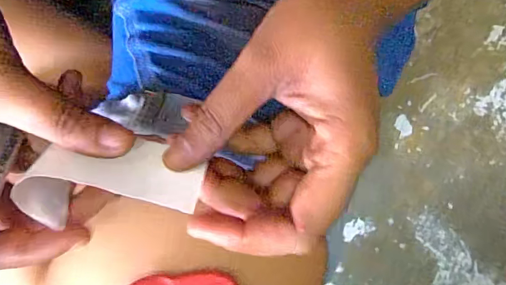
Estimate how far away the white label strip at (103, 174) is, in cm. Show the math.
Endpoints: (11, 191), (205, 177)
True size ~ 8.0 cm
Apparent size = sqrt((205 - 11)**2 + (191 - 177)**2) = 195 px
Focal length ~ 420 px
Depth = focal length * true size / apparent size = 420 * 8.0 / 195 = 17.2 cm
